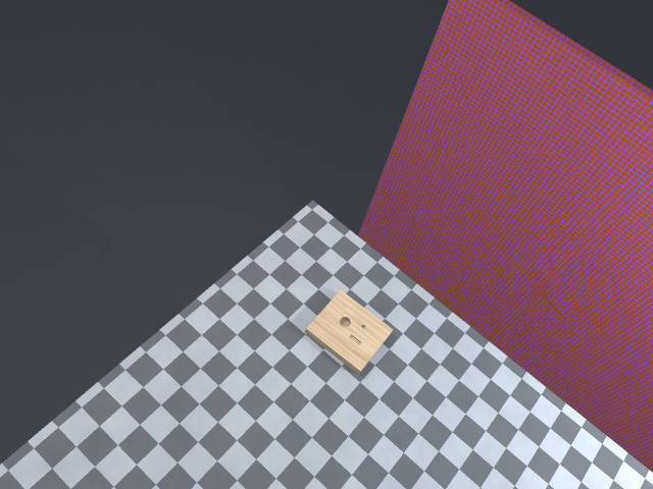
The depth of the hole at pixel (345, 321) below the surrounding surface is 0.01 metres.
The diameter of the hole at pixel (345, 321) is 0.02 metres.
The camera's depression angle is 57 deg.
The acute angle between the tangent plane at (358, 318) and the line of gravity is 90 deg.
